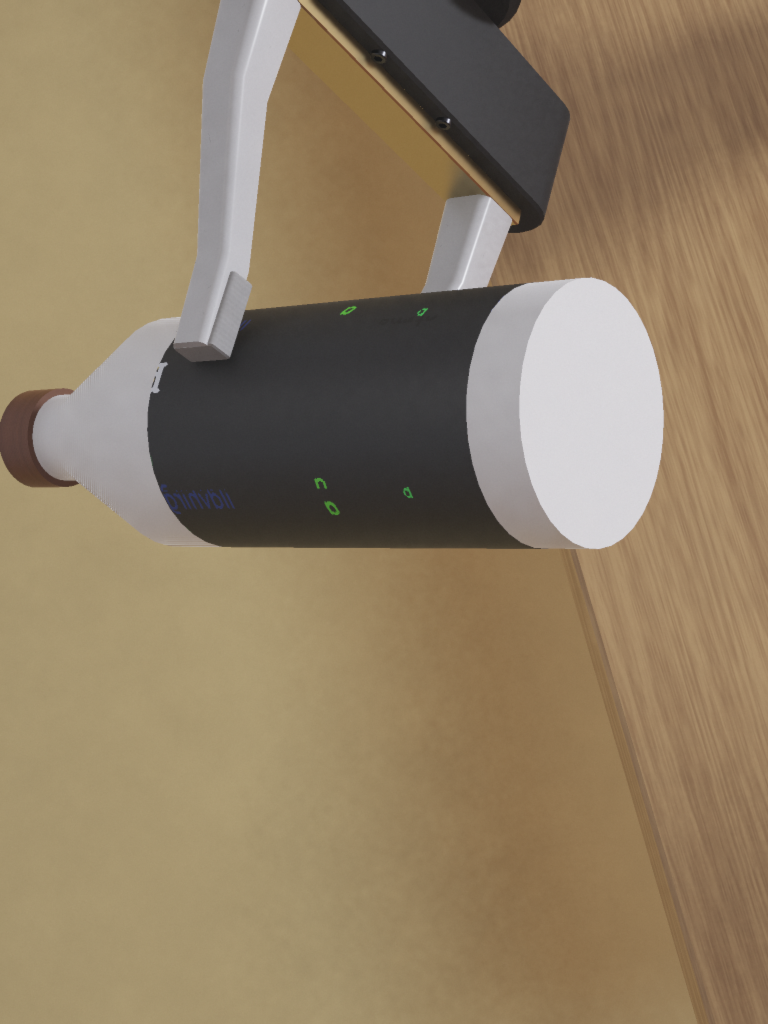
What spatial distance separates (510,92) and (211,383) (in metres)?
0.156

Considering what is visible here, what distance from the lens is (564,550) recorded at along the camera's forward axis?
80.7 centimetres

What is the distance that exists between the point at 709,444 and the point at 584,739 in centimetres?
89.7

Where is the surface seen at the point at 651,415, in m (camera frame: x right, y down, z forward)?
(0.068, -0.025, 0.492)

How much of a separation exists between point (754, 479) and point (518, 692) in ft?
2.956

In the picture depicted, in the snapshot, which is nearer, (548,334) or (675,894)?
(548,334)

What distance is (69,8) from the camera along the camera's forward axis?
1.882 m

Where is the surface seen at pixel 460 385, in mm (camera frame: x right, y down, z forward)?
(18, -30, 455)

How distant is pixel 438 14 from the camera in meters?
0.567

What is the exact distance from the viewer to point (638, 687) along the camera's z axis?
2.540ft

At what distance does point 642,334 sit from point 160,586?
125.6 centimetres

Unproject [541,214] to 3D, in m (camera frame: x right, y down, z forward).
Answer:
(0.050, -0.094, 0.612)

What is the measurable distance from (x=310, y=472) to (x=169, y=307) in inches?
52.26

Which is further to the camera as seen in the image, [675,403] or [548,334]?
[675,403]

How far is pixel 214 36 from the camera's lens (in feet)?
1.704

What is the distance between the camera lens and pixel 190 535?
0.534m

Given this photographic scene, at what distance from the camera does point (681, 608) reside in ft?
2.572

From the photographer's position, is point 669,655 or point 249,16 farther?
point 669,655

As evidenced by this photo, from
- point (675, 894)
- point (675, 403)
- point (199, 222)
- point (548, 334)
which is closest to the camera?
point (548, 334)

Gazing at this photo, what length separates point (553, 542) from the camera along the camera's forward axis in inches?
18.33

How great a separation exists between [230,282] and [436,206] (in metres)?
1.337

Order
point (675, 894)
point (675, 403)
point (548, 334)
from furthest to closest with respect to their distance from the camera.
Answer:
point (675, 403) > point (675, 894) > point (548, 334)

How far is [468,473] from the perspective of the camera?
0.458 meters
